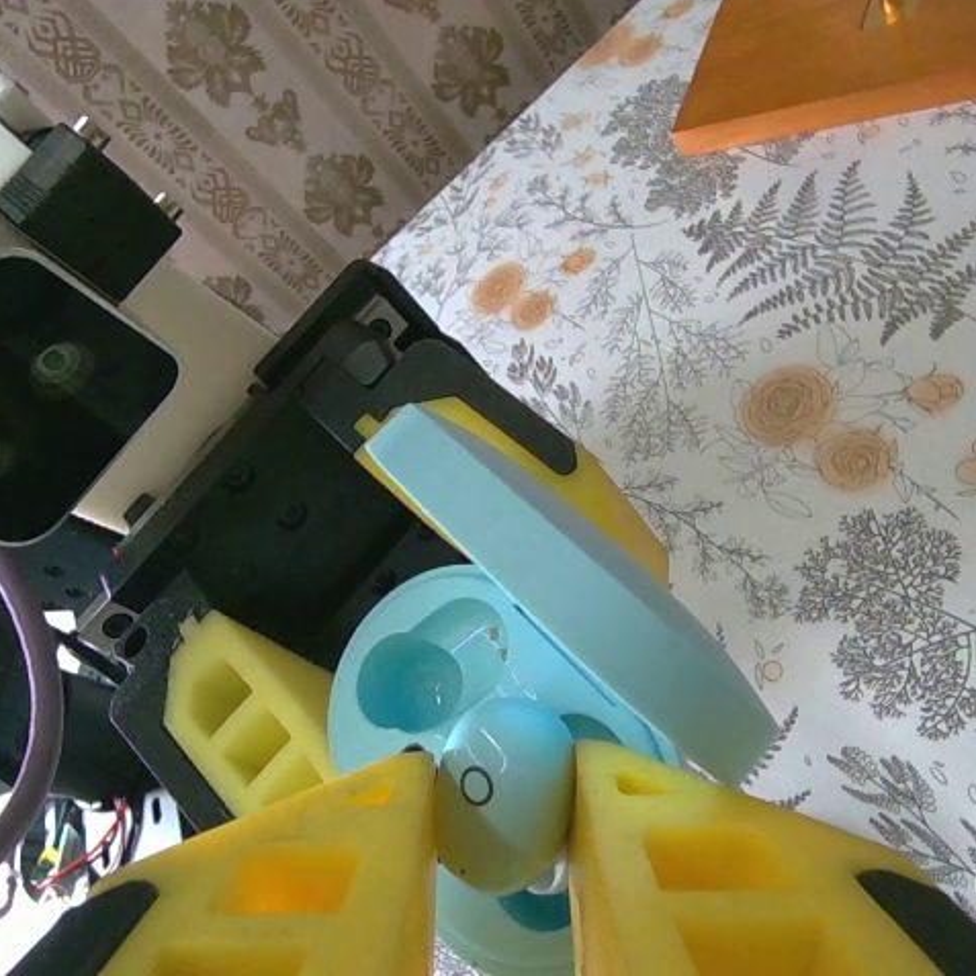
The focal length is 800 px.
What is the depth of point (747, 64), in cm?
44.1
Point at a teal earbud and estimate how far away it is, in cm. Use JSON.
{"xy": [508, 788], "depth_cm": 8.3}
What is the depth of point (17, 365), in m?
0.11
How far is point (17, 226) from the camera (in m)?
0.11
